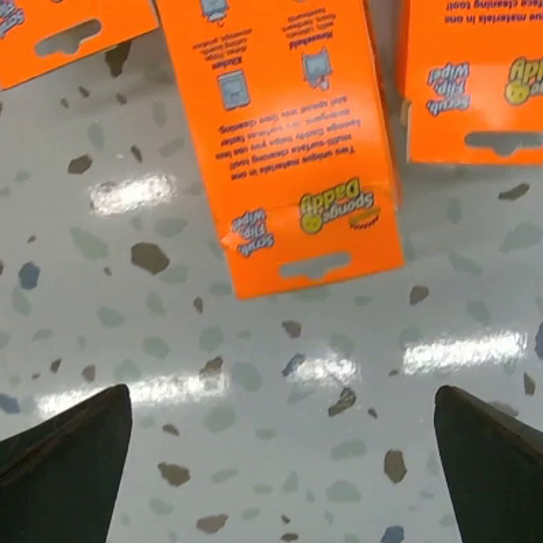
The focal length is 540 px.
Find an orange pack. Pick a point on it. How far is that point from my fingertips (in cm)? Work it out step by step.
Where the fingertips would meet: pixel (281, 400), depth ≈ 14.9 cm
Orange pack: pixel (277, 75), depth ≈ 18.9 cm
Ahead = object depth - fingertip depth = 18.9 - 14.9 = 4.0 cm
Right of the fingertips ≈ -0.2 cm
Down from the fingertips ≈ -11.0 cm
Distance = √(ahead² + right² + down²) = √(4.0² + (-0.2)² + (-11.0)²) = 11.7 cm
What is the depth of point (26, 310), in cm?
29.9
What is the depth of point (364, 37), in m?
0.183
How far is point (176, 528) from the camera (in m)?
0.326
